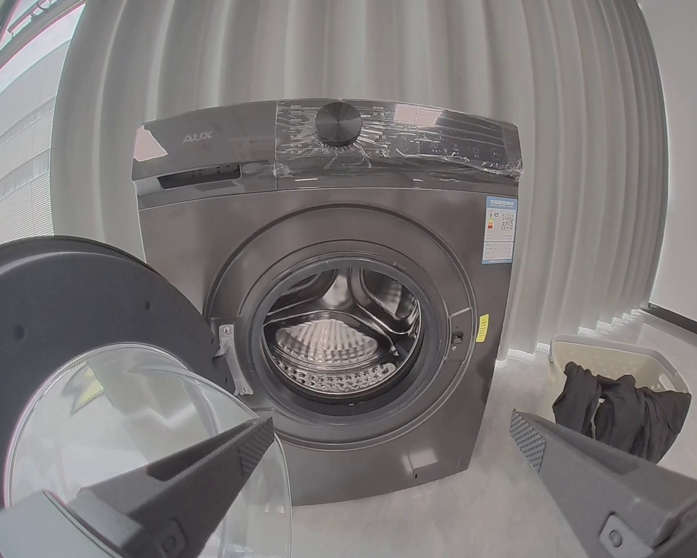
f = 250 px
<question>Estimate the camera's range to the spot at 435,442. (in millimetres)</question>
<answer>Approximately 477 millimetres.</answer>
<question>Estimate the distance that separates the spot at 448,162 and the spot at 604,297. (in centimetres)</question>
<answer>Estimated: 158.4 centimetres.</answer>
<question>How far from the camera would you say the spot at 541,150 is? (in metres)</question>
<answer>It's 0.802 metres away.</answer>
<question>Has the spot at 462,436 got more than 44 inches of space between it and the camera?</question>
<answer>No.</answer>
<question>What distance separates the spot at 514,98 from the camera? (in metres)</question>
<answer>Depth: 0.712 metres.</answer>
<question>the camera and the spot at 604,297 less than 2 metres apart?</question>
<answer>Yes.</answer>
